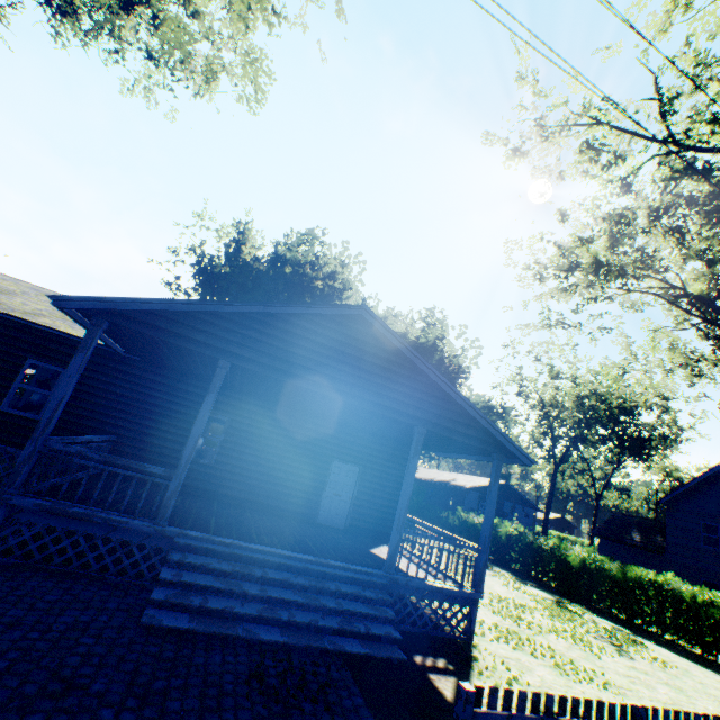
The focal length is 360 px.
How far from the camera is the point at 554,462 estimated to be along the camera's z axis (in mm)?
46438

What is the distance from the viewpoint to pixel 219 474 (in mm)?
11883

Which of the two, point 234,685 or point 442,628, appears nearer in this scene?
point 234,685

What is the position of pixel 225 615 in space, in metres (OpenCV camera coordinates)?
(-2.42, 4.61, 6.48)

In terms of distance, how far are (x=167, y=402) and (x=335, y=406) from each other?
19.7 feet

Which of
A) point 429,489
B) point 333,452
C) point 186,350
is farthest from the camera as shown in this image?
point 429,489

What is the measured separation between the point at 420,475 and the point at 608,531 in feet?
85.7

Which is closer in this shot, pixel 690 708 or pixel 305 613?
pixel 305 613

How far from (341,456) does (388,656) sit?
7315 mm

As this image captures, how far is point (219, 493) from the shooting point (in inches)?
464

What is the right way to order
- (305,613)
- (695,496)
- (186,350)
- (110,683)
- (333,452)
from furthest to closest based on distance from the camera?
(695,496) > (333,452) > (186,350) > (305,613) > (110,683)

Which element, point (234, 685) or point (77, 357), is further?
point (77, 357)

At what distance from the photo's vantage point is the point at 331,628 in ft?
21.4

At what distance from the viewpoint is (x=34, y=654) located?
4.29m

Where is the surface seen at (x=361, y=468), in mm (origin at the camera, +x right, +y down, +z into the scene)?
(63, 4081, 13531)

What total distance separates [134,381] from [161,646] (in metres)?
8.49

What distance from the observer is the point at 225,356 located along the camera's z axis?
7.87 metres

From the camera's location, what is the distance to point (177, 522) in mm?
7766

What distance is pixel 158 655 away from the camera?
4.90 m

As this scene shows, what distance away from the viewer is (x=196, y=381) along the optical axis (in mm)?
12164

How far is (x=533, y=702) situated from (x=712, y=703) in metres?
9.97

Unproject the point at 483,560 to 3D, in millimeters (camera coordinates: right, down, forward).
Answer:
(3098, 5051, 9055)

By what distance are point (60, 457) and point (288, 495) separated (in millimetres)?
7228
